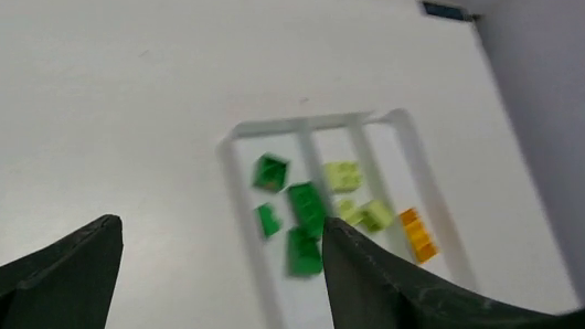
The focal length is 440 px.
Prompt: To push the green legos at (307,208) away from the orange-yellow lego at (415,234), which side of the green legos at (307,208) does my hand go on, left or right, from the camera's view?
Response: Right.

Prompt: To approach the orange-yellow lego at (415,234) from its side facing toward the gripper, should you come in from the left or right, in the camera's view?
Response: Left.

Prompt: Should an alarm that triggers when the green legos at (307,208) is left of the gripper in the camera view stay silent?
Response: Yes.

